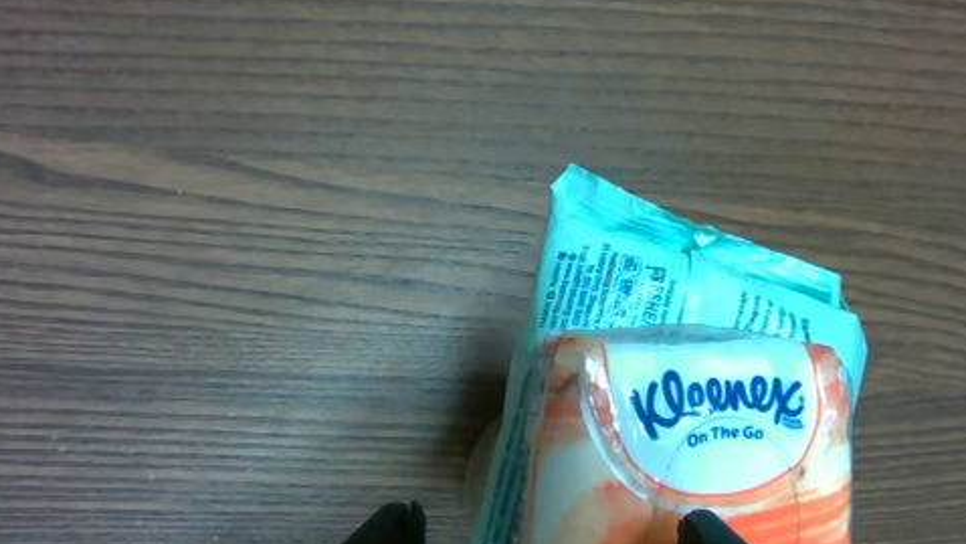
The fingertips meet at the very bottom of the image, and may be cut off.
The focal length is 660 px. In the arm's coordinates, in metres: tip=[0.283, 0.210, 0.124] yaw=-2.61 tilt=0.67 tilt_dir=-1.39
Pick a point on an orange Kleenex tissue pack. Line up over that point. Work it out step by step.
Orange Kleenex tissue pack: pixel (688, 367)
Going straight down, the gripper lands at: (545, 537)
Offset right in the image ≈ 0.022 m
Offset up in the image ≈ 0.026 m
Image right, in the arm's axes = (cos(yaw), sin(yaw)) = (cos(-2.61), sin(-2.61)) = (-0.862, -0.507)
Image up, in the arm's axes = (-sin(yaw), cos(yaw)) = (0.507, -0.862)
Move = offset right * image right + offset up * image up = 0.022 * (-0.862, -0.507) + 0.026 * (0.507, -0.862) = (-0.006, -0.034) m
Target = tip + move = (0.283, 0.210) + (-0.006, -0.034) = (0.277, 0.176) m
Distance to move = sqrt((-0.006)^2 + (-0.034)^2) = 0.035 m
Lined up before moving (within 0.02 m)? 0.035 >= 0.02, so no
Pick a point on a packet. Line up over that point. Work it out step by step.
Packet: pixel (637, 269)
Going straight down, the gripper lands at: (545, 537)
Offset right in the image ≈ 0.025 m
Offset up in the image ≈ 0.048 m
Image right, in the arm's axes = (cos(yaw), sin(yaw)) = (cos(-2.61), sin(-2.61)) = (-0.862, -0.507)
Image up, in the arm's axes = (-sin(yaw), cos(yaw)) = (0.507, -0.862)
Move = offset right * image right + offset up * image up = 0.025 * (-0.862, -0.507) + 0.048 * (0.507, -0.862) = (0.003, -0.054) m
Target = tip + move = (0.283, 0.210) + (0.003, -0.054) = (0.286, 0.156) m
Distance to move = sqrt(0.003^2 + (-0.054)^2) = 0.054 m
Lined up before moving (within 0.02 m)? 0.054 >= 0.02, so no
